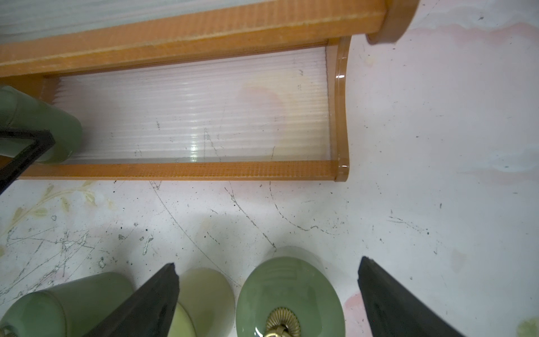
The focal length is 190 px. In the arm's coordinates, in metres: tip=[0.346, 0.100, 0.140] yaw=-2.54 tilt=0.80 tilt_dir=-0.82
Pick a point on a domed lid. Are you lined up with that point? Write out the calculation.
Domed lid: pixel (285, 283)
Where the gripper would land, going straight down: (284, 250)
Gap right in the picture: about 0.005 m
Gap up in the picture: about -0.016 m
Picture right, in the arm's axes = (cos(yaw), sin(yaw)) = (cos(-2.54), sin(-2.54)) = (-0.824, -0.566)
Picture up, in the arm's axes = (-sin(yaw), cos(yaw)) = (0.566, -0.824)
Move = gap right * picture right + gap up * picture up = 0.005 * (-0.824, -0.566) + (-0.016) * (0.566, -0.824) = (-0.013, 0.010) m
Goal = tip + move = (0.346, 0.100) + (-0.013, 0.010) = (0.333, 0.110) m
Length of the move = sqrt((-0.013)^2 + 0.010^2) = 0.016 m
Lined up (within 0.02 m)? 0.016 < 0.02, so yes
